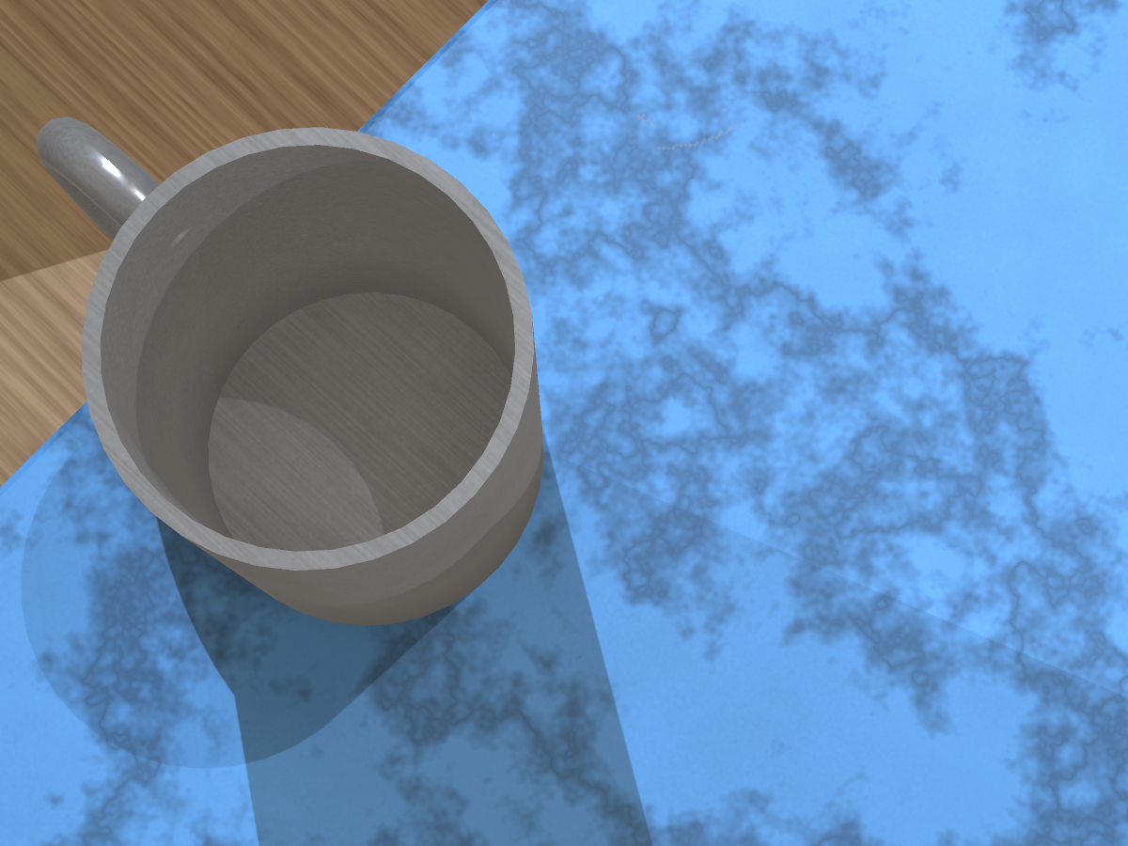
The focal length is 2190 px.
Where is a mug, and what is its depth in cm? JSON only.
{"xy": [312, 364], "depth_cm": 45.8}
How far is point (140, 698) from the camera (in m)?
0.450
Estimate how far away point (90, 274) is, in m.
1.432
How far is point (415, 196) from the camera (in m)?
0.373
